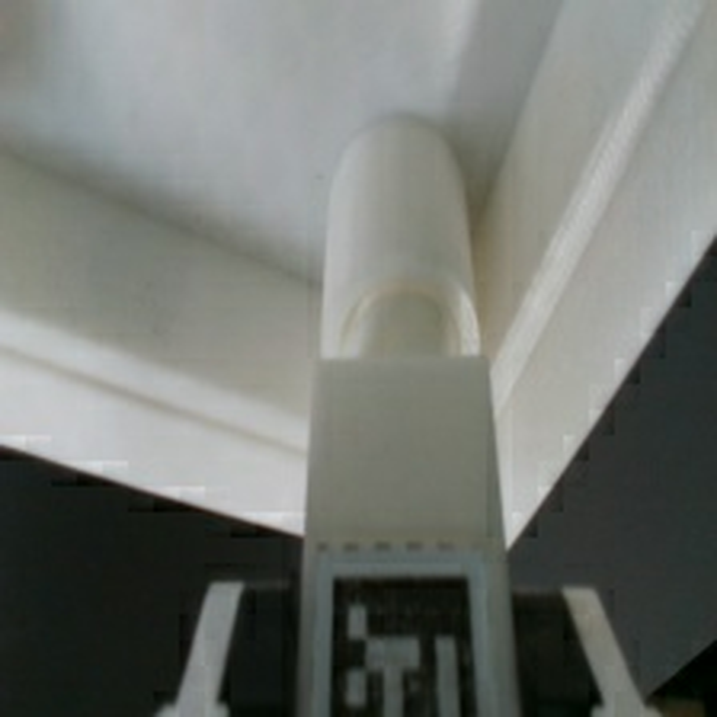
[request] Say the depth of point (30,587). Answer in cm. Return JSON.
[reply] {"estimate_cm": 21.4}
[request] How far into the scene is point (651,40), counting from the camera (cm)? Return JSON.
[reply] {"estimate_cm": 7.6}
[request] From this vantage point, how far off is point (155,590) (cm)? Return JSON.
[reply] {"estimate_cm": 21.4}
[request] which one closer to camera, point (91,520) or point (116,436)? Return JSON.
[reply] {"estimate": "point (116,436)"}
